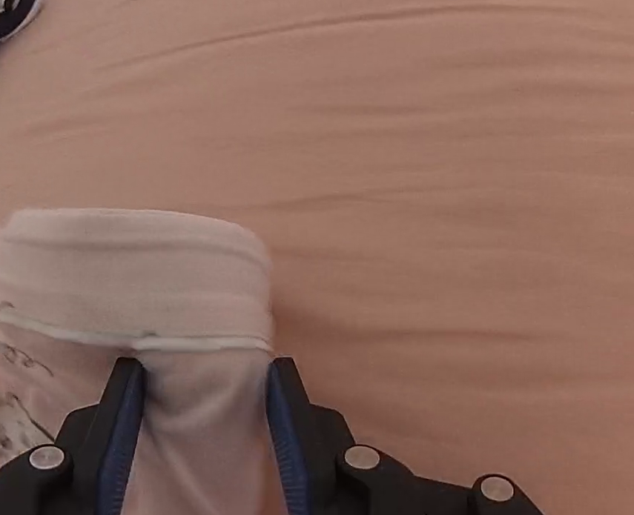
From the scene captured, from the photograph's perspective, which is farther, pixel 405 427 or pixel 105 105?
pixel 105 105

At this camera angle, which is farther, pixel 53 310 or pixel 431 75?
pixel 431 75

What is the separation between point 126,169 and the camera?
0.194m

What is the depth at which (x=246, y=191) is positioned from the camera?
0.556ft

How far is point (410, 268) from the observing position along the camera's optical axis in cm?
14.2

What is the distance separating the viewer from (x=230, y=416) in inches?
4.26

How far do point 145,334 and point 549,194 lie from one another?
0.430ft

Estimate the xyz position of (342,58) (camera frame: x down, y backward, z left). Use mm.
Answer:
(-83, -180, -14)

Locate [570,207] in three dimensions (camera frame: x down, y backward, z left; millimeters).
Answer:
(-15, -133, -85)

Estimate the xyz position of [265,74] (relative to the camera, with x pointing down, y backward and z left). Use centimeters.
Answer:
(-8.0, -18.9, 2.0)

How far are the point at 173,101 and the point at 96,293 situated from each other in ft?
0.410

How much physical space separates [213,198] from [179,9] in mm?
140

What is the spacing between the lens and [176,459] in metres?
0.104

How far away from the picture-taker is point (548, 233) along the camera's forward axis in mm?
133

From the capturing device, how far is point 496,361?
0.410 feet

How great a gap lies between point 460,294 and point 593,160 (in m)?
0.069

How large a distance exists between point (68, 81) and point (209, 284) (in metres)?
0.213

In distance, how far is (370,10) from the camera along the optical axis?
186 millimetres

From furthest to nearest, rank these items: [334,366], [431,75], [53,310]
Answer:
1. [431,75]
2. [334,366]
3. [53,310]

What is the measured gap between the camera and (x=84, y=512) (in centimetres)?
6.0

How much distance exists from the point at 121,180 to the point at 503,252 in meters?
0.162

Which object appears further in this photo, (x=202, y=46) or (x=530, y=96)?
(x=202, y=46)

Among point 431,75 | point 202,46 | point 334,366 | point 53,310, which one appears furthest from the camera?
point 202,46
